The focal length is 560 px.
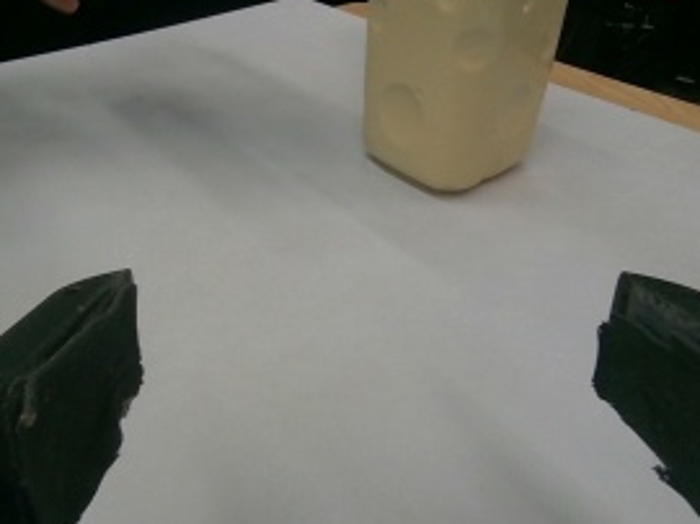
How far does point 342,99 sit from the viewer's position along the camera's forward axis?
42.6 centimetres

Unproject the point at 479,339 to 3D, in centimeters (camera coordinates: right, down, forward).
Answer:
(5.4, 3.3, 23.9)

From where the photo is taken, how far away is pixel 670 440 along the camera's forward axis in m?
0.08

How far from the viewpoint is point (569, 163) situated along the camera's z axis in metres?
0.36

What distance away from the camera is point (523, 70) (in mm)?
293

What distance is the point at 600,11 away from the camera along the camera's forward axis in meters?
1.63

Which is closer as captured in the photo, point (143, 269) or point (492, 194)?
point (143, 269)

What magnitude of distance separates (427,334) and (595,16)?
5.453 ft

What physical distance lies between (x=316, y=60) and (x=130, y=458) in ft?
1.26

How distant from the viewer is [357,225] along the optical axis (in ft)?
0.98

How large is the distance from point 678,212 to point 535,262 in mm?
98

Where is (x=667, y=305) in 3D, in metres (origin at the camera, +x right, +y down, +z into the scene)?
(0.044, 0.006, 0.081)

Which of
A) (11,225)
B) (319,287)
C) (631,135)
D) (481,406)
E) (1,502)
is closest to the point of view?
(1,502)

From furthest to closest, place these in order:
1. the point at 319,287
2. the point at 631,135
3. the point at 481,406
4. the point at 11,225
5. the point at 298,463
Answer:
the point at 631,135 > the point at 11,225 > the point at 319,287 > the point at 481,406 > the point at 298,463

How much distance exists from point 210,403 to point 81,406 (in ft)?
0.46

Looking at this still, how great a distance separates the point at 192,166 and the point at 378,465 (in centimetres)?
22.6

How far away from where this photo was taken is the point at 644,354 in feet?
0.28

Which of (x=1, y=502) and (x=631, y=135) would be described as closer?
(x=1, y=502)

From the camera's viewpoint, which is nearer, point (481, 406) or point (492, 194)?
point (481, 406)

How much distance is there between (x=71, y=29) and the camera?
24.02 inches

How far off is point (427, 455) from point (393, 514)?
0.03 m

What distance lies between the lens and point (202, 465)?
0.19m

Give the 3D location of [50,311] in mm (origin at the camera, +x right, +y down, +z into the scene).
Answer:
(-42, 7, 76)
